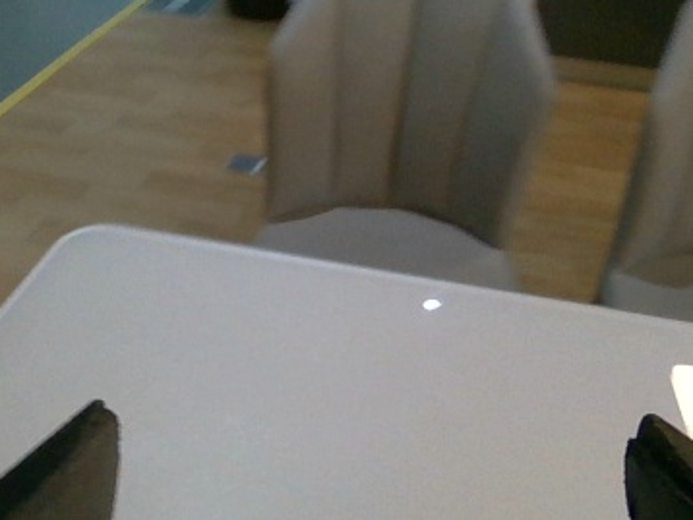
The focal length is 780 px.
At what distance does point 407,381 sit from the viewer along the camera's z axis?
0.660 meters

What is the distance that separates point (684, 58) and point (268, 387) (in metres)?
0.942

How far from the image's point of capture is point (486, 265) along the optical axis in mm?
1368

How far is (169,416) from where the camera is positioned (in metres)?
0.600

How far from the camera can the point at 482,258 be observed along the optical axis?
139.0 centimetres

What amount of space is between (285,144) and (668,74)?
63.1 cm

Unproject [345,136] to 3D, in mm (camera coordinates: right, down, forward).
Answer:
(-4, -229, 1435)

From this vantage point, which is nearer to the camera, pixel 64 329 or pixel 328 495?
pixel 328 495

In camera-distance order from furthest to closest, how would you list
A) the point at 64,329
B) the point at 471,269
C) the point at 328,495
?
the point at 471,269
the point at 64,329
the point at 328,495

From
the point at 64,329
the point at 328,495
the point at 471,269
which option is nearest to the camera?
the point at 328,495

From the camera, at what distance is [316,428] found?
0.605 metres

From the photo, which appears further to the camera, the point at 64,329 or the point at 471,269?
the point at 471,269

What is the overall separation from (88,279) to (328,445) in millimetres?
303

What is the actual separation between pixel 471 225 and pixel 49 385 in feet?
3.167

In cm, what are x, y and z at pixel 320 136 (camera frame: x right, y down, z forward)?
(-4.9, -22.4, 140.6)

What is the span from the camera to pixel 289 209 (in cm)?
144.4

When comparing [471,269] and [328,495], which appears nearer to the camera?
[328,495]

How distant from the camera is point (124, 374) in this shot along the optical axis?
0.634 metres

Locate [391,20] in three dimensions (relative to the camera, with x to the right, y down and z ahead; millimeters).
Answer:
(77, -414, 1343)

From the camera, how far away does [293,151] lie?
1.381 meters

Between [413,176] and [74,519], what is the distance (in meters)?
1.414

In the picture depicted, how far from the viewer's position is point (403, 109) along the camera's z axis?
142.2cm
